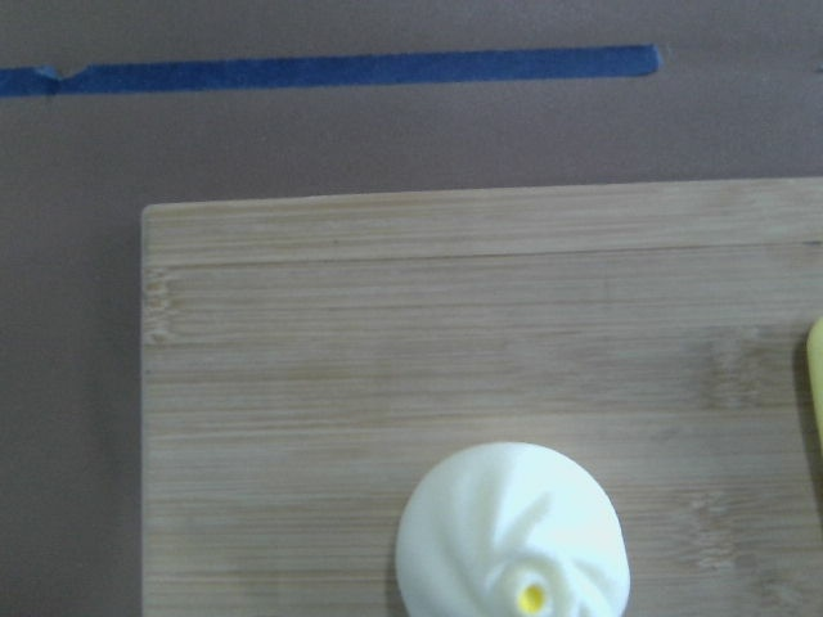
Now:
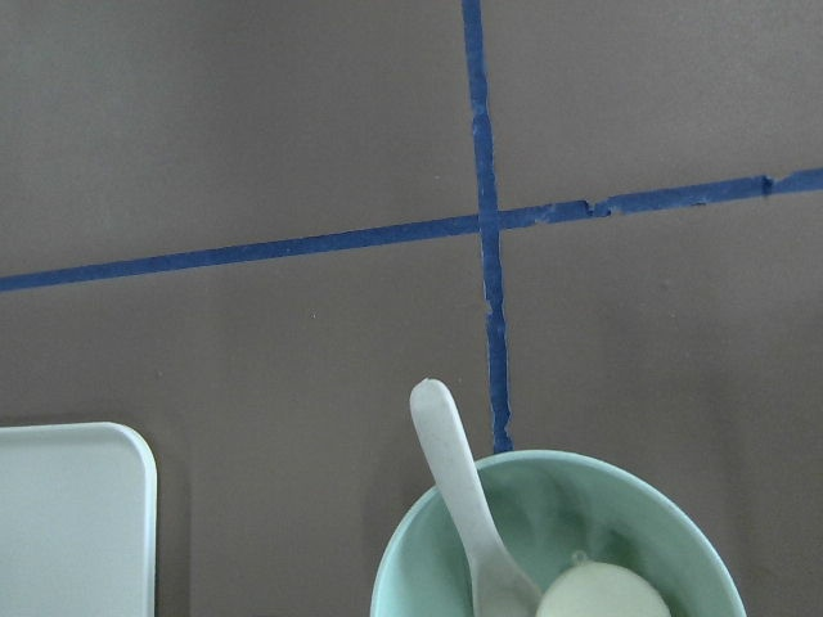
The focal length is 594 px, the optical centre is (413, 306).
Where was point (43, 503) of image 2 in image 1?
out of view
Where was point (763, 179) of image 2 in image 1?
[46, 68]
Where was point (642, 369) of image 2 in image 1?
out of view
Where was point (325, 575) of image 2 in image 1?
out of view
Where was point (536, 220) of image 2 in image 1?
out of view
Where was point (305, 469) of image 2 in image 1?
out of view
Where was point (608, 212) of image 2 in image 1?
out of view
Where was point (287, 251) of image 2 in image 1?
out of view
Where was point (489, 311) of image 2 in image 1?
out of view
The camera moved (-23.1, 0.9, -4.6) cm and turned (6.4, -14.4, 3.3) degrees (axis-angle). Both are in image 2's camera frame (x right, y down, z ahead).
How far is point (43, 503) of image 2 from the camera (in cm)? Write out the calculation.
Same point in image 1: out of view, so can't triangulate
Depth ≈ 35.2 cm
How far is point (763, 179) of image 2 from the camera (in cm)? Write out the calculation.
Same point in image 1: (46, 68)
Lens distortion: small
Corrected for the turn = (46, 68) rotated by (-6.4, 14.4, -3.3) degrees = (227, 178)
Shift in x = 227 - 763 = -536 px
Pixels from centre = 227 - 413 = -186 px
Depth = (focal length * move right - pixels from centre * move ahead) / shift = (594 * (-23.1) - (-186) * (-4.6)) / (-536) = (-13721.4 - 855.6) / (-536) = -14577 / (-536) = 27.2 cm
